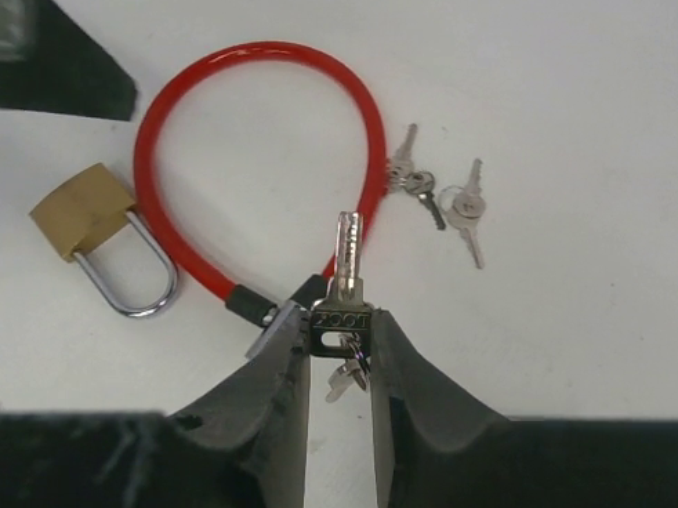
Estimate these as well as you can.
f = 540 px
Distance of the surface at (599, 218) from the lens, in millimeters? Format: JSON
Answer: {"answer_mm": 322}
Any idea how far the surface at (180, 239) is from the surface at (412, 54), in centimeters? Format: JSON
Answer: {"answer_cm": 21.3}
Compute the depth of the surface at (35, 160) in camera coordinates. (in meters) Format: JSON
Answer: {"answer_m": 0.385}
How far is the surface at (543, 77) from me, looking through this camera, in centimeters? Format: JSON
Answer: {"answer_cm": 37.1}
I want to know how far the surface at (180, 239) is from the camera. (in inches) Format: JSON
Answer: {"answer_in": 13.1}
